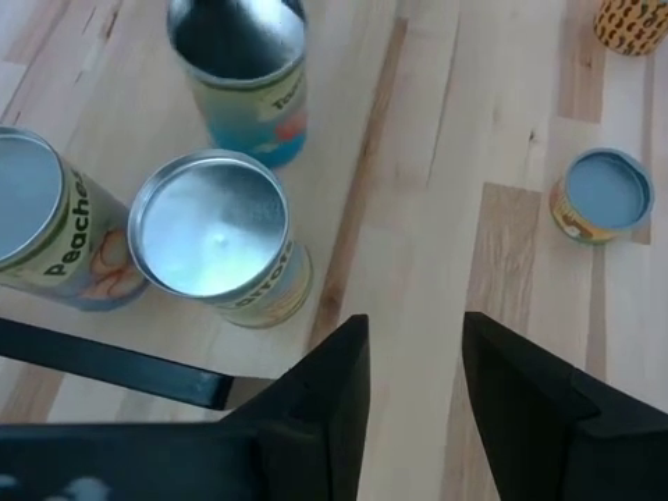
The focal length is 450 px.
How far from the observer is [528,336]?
0.311 metres

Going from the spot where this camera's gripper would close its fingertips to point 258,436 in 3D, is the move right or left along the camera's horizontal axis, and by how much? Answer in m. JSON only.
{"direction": "left", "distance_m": 0.026}

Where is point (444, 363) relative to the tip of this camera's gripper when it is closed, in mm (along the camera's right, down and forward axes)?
(58, 59, 201)

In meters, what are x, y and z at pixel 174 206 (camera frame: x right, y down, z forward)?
(-0.069, -0.019, 0.203)

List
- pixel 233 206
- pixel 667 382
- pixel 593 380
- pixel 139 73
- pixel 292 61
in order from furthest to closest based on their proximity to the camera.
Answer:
1. pixel 139 73
2. pixel 667 382
3. pixel 292 61
4. pixel 233 206
5. pixel 593 380

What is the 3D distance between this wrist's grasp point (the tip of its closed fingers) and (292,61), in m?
0.174

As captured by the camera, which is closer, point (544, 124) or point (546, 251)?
point (546, 251)

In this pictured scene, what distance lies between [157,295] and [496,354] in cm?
25.2

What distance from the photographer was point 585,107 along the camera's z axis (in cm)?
36.5

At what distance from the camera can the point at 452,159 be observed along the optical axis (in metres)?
0.358

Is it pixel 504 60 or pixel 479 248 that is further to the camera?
pixel 504 60

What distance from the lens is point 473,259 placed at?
0.331 metres

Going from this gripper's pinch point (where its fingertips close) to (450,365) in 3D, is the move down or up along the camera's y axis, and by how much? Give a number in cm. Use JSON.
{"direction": "down", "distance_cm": 6.0}

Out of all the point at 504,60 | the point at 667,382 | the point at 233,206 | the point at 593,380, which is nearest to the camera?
the point at 593,380

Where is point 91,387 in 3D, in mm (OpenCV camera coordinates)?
(-165, 94, 320)

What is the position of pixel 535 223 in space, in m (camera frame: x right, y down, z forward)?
(0.156, -0.021, 0.336)

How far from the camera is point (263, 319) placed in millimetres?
254

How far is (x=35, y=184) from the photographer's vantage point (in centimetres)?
20.9

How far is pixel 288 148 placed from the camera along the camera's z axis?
0.297 metres

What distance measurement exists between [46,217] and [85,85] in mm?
246

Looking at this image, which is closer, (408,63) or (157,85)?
(157,85)

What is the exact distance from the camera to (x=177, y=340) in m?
0.281

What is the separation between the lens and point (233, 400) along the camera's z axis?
5.85 inches

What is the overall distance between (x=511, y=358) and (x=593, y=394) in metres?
0.016

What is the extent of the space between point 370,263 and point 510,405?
0.855ft

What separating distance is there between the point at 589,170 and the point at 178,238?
0.286 meters

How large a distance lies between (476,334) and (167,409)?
27.7 cm
